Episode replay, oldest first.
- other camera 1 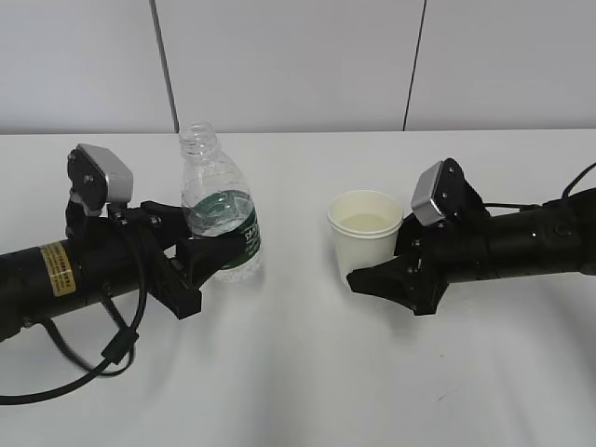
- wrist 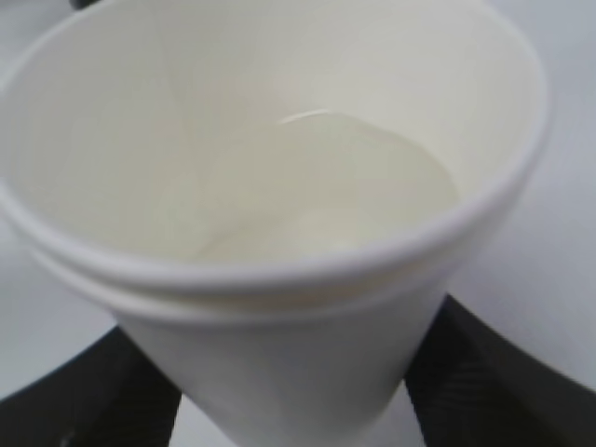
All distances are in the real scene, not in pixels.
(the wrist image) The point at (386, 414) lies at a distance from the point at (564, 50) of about 240 millimetres.
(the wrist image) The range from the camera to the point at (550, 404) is 67 millimetres.
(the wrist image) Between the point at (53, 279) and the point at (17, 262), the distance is 24 millimetres.
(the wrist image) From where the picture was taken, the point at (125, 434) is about 79 millimetres away.
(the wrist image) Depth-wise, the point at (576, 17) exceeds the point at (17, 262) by 77 millimetres.
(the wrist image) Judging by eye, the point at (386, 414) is 159 millimetres from the camera.
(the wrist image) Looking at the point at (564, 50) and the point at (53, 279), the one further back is the point at (564, 50).
